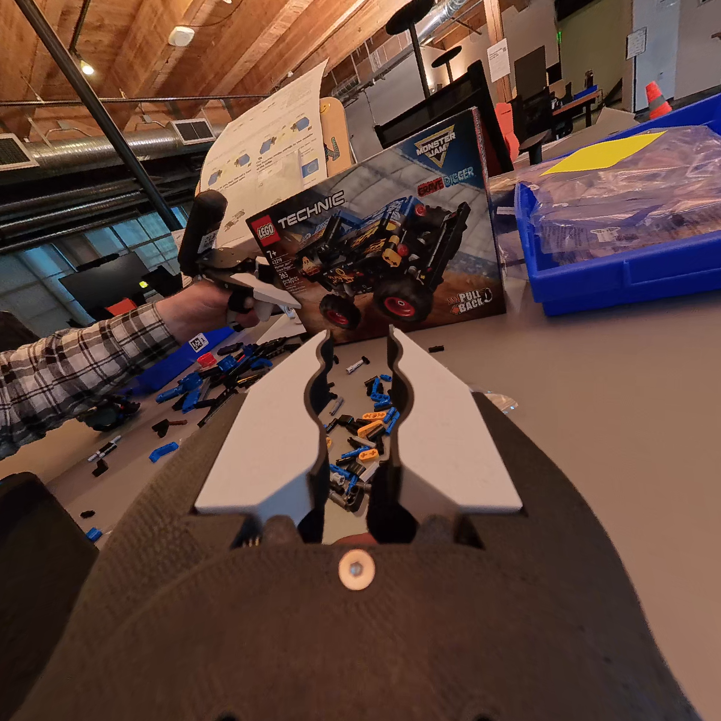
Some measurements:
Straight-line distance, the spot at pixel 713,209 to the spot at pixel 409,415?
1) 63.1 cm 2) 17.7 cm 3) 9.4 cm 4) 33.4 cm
4)

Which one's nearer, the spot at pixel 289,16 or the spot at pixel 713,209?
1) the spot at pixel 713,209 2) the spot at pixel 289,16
1)

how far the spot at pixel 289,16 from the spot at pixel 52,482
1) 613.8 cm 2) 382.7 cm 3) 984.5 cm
1)

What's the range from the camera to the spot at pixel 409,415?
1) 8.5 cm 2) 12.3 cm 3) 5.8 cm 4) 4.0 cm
1)

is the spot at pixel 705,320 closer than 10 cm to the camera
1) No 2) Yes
1)

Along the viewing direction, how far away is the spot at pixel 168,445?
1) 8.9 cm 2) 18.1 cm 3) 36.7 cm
3)

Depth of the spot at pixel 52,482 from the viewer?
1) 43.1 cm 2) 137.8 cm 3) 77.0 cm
1)

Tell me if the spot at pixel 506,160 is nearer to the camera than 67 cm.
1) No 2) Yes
1)

